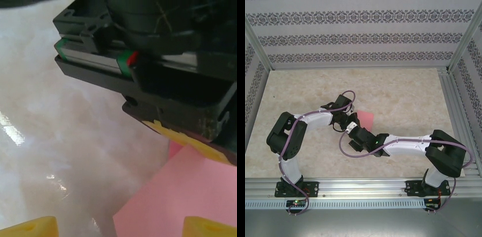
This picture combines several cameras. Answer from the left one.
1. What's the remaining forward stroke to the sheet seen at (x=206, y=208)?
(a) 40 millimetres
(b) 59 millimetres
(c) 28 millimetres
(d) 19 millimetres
(b)
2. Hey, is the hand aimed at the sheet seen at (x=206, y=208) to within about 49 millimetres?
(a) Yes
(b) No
(b)
